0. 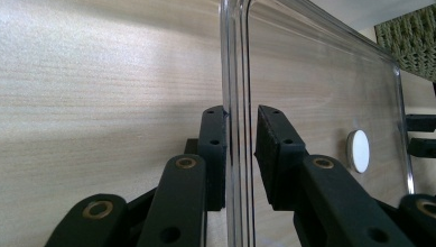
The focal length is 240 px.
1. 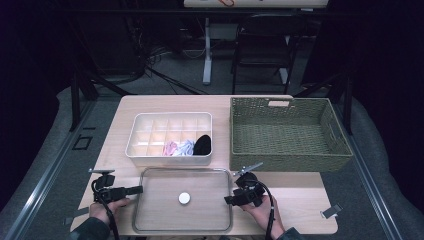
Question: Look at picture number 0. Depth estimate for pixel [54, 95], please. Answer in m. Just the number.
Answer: 0.086

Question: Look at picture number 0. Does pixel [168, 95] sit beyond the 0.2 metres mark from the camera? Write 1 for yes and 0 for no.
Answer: 0

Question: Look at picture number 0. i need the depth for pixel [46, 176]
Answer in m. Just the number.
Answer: 0.082

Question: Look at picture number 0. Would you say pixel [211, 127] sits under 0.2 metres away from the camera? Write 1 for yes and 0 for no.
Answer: 1

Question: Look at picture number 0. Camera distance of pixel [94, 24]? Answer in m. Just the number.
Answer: 0.098

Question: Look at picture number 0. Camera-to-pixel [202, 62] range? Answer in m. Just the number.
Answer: 0.126

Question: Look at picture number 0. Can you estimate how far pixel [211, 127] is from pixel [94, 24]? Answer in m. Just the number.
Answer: 0.063

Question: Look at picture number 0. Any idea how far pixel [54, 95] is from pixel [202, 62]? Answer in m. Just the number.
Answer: 0.067

